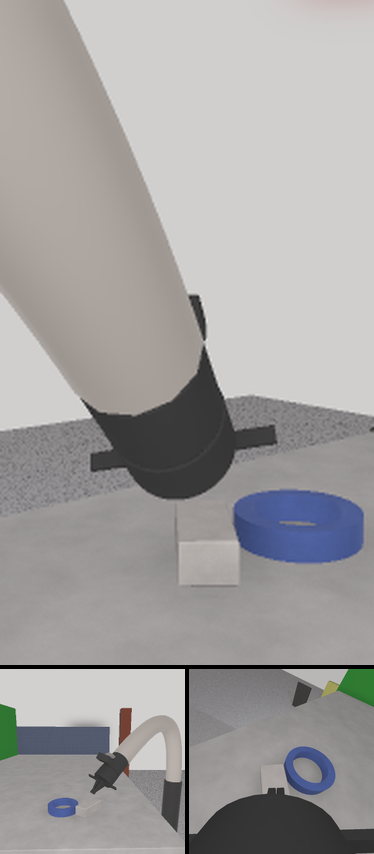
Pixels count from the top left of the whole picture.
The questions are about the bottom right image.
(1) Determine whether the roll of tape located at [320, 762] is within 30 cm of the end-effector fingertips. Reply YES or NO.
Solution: YES.
